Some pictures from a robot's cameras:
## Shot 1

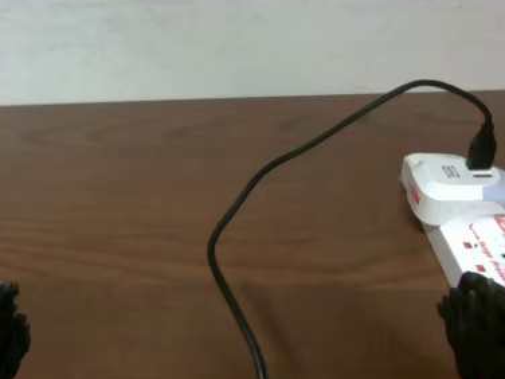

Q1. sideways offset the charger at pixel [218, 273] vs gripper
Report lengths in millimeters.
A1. left: 4 millimeters

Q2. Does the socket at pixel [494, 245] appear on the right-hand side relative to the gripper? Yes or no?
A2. yes

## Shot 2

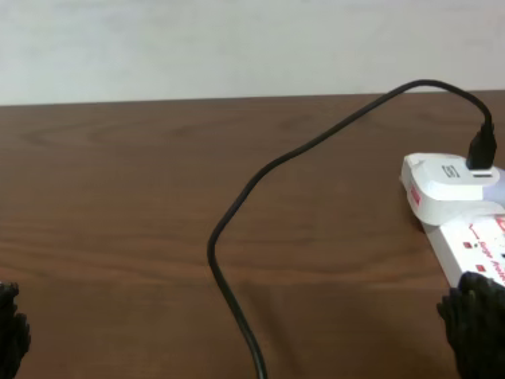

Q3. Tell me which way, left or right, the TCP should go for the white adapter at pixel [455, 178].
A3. right

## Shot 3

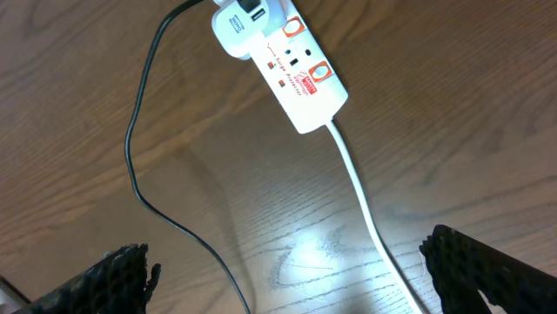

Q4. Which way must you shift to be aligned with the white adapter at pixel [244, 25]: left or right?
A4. left

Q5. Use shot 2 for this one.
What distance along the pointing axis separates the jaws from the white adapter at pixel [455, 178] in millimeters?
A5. ~210 millimeters

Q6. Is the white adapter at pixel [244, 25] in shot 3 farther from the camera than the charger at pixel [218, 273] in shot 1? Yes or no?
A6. no

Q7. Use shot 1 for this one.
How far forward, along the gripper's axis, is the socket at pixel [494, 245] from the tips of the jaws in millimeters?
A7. ~178 millimeters

